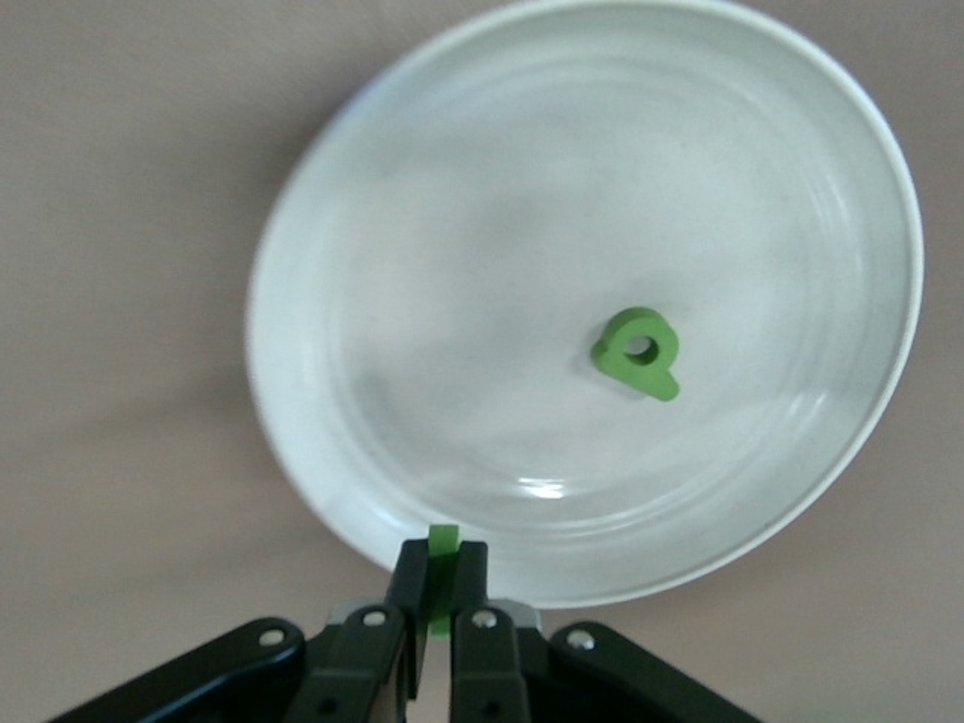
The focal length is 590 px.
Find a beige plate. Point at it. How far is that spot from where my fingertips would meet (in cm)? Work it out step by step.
Where the fingertips would meet: at (447, 576), depth ≈ 16.4 cm
Beige plate: at (452, 241), depth ≈ 17.2 cm
Forward = object depth − fingertip depth = 17.2 − 16.4 = 0.8 cm
Right of the fingertips ≈ 0.1 cm
Down from the fingertips ≈ -9.6 cm
Straight-line distance = √(forward² + right² + down²) = √(0.8² + 0.1² + (-9.6)²) = 9.6 cm
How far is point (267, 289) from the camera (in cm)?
15.5
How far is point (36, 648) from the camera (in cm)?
24.9
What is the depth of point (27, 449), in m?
0.203
